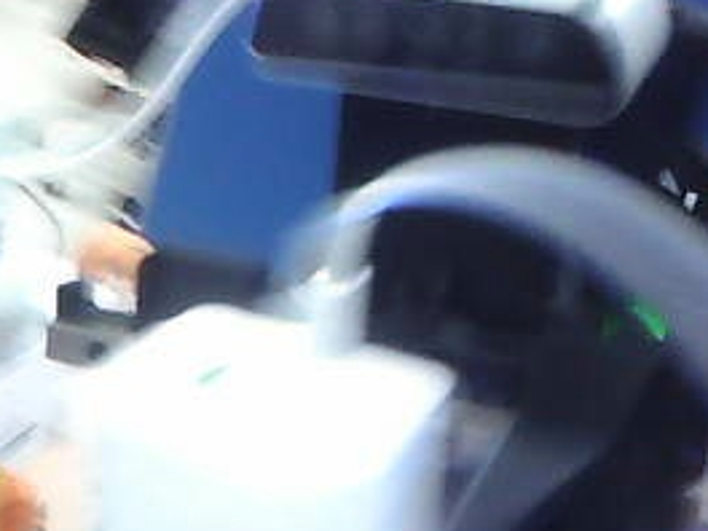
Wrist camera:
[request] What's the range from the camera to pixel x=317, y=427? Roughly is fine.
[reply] Approximately 7 inches
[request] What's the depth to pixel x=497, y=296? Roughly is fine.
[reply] Approximately 10 inches
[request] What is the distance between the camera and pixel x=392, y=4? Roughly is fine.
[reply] Approximately 9 inches
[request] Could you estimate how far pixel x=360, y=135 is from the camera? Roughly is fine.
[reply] Approximately 10 inches
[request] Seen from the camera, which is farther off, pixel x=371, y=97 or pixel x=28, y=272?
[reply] Pixel x=28, y=272
